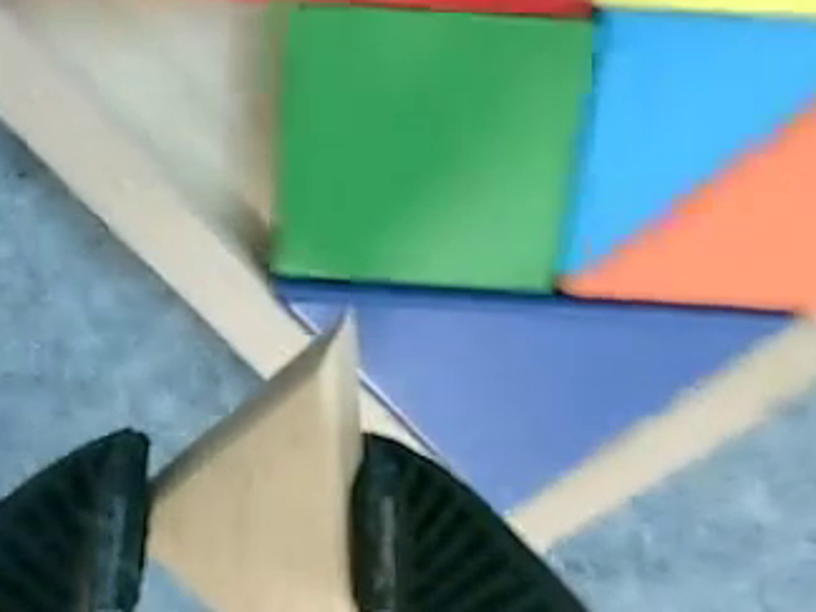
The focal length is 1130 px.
<question>Checking: how far is the green square at (x=434, y=142) from the plain wooden triangle at (x=285, y=567)? No need to be exact.</question>
<answer>around 52 mm</answer>
<question>How wide is the green square, so I know how far to open the claw? No need to be exact.</question>
<answer>around 36 mm</answer>
<question>What distance separates the green square from the camera? No need to be exact.</question>
<answer>around 135 mm</answer>
